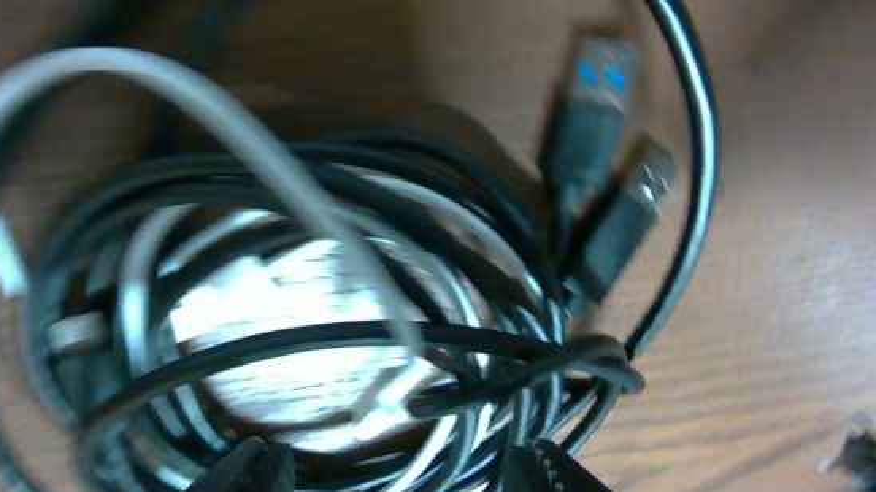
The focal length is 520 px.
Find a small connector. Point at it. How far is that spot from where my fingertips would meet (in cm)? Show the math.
Where the fingertips would meet: pixel (393, 468), depth ≈ 9.5 cm
Small connector: pixel (629, 215), depth ≈ 13.2 cm
Ahead = object depth - fingertip depth = 13.2 - 9.5 = 3.7 cm
Right of the fingertips ≈ 6.0 cm
Down from the fingertips ≈ -5.2 cm
Straight-line distance = sqrt(ahead^2 + right^2 + down^2) = sqrt(3.7^2 + 6.0^2 + (-5.2)^2) = 8.8 cm
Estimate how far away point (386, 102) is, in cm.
11.0
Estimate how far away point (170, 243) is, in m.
0.110
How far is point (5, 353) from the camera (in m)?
0.117
